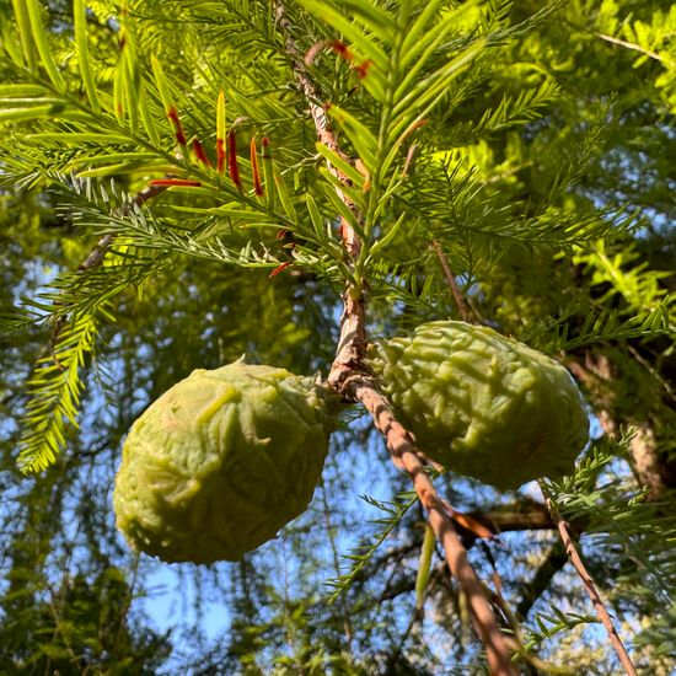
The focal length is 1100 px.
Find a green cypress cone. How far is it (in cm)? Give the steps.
Location: (484, 402)
Endpoints: (371, 348), (580, 449)
Size in the image = √((580 - 371)² + (449 - 348)²) = 232 px
Actual size ≈ 2.7 cm
Depth = focal length × actual size / size in the image = 1100 × 2.7 / 232 = 12.8 cm
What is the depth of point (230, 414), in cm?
12.1
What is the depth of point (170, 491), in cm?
12.2
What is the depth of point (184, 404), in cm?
12.4
